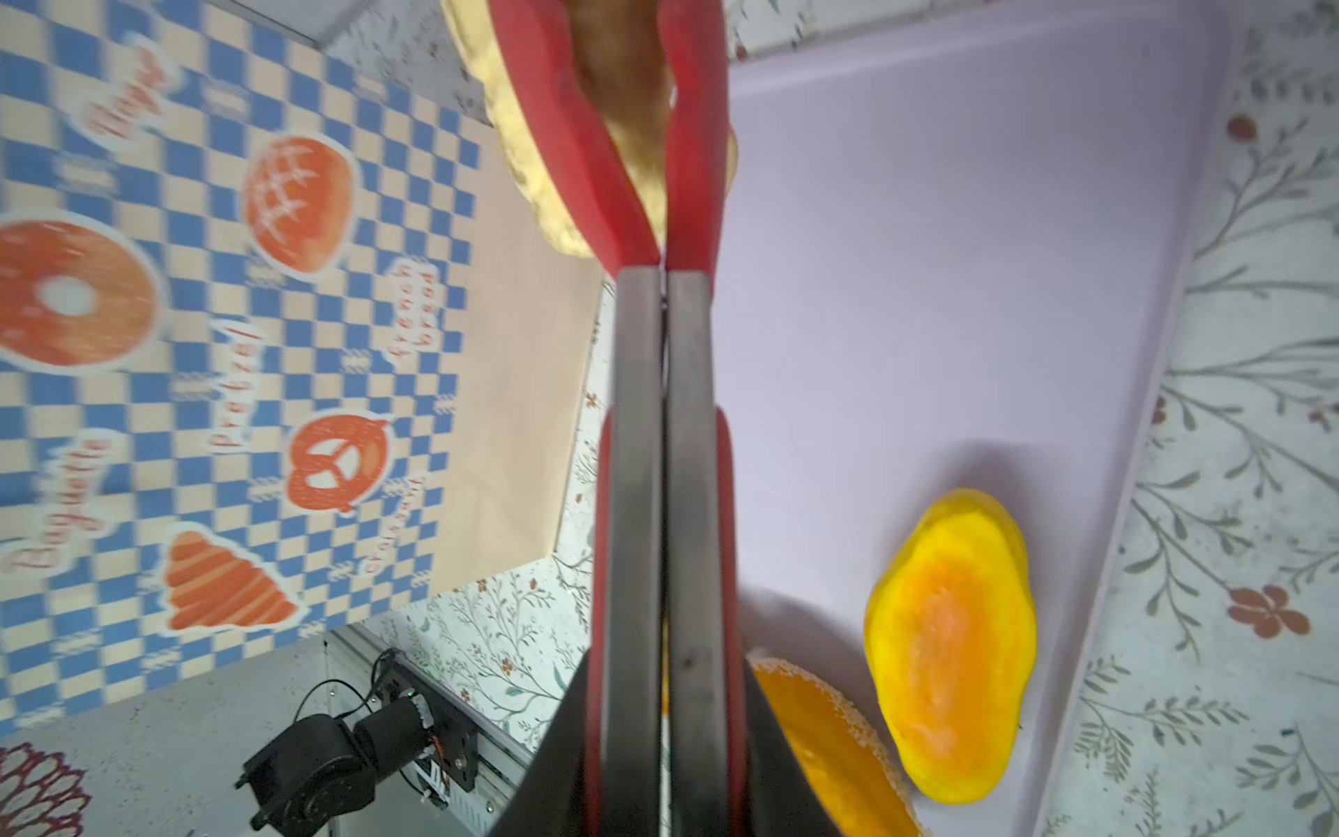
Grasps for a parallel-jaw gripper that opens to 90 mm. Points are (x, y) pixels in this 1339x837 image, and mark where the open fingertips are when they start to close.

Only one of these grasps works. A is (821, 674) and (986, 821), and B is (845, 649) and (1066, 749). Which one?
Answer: B

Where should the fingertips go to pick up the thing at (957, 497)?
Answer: [[852, 588], [1061, 666]]

